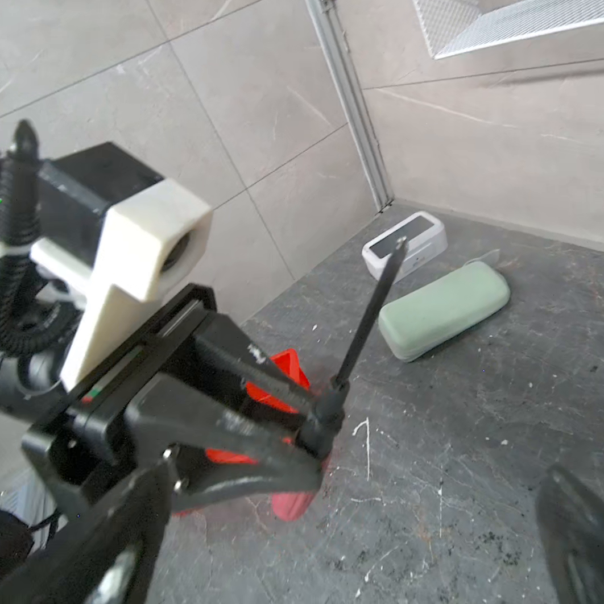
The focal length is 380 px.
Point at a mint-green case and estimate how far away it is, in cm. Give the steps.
Position in the image: (423, 318)
Edges: (385, 340), (500, 274)
Span in the image = √((500 - 385)² + (340 - 274)²) = 133 px
Real span ≈ 17.2 cm
Distance from the camera = focal length · real span / span in the image = 380 · 17.2 / 133 = 49.1 cm
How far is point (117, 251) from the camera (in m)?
0.115
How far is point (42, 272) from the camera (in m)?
0.137
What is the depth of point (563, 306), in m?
0.469
